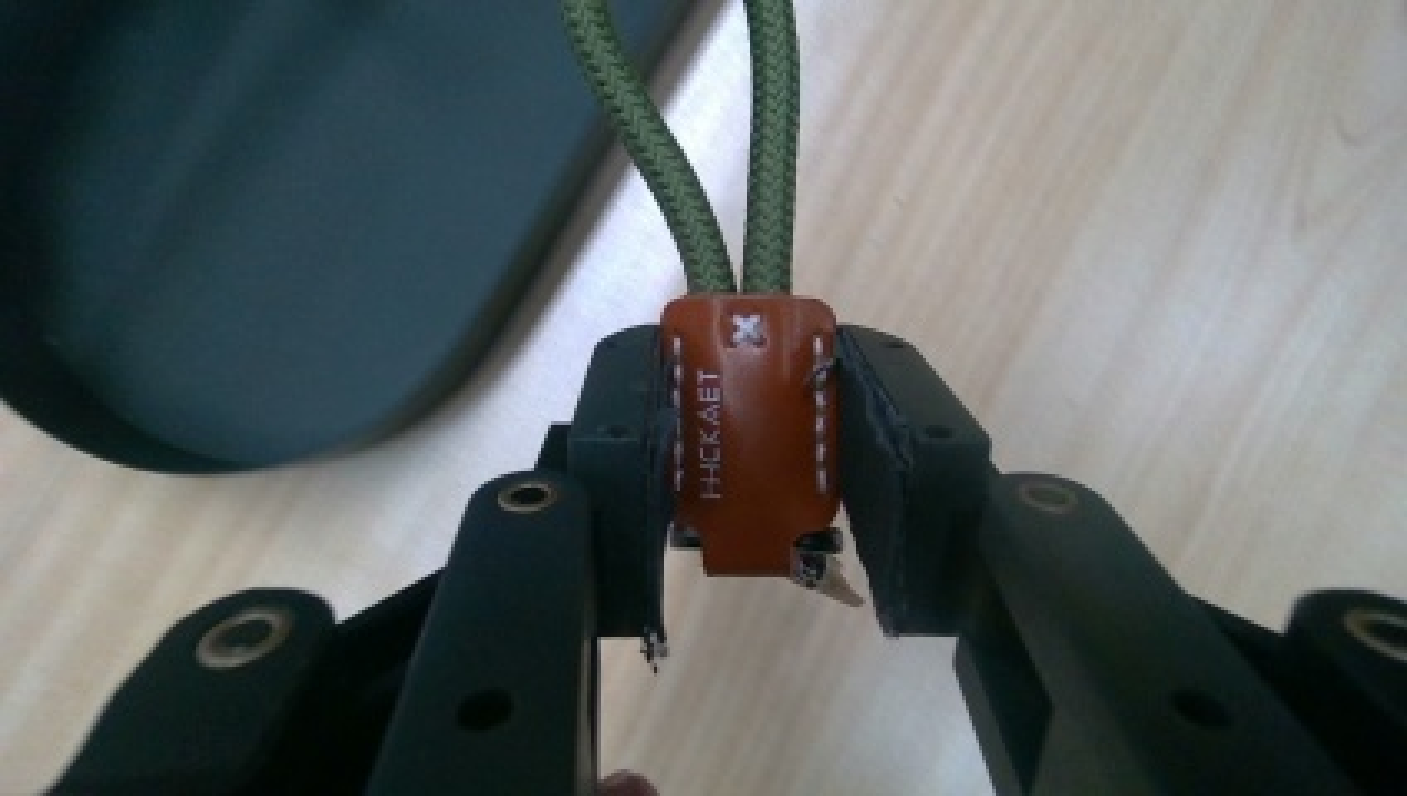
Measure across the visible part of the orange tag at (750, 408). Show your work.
True size ≈ 3.8 cm
Opposite edges: (747, 298), (756, 573)
Size in the image = √((756 - 747)² + (573 - 298)²) = 275 px
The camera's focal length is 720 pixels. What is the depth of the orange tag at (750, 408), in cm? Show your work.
Distance from the camera = focal length × true size / size in the image = 720 × 3.8 / 275 = 9.9 cm
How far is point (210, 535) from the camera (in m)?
0.204
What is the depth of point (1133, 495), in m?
0.202
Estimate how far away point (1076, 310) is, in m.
0.204
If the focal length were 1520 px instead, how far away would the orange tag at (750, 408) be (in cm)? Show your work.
Distance from the camera = focal length × true size / size in the image = 1520 × 3.8 / 275 = 21.0 cm
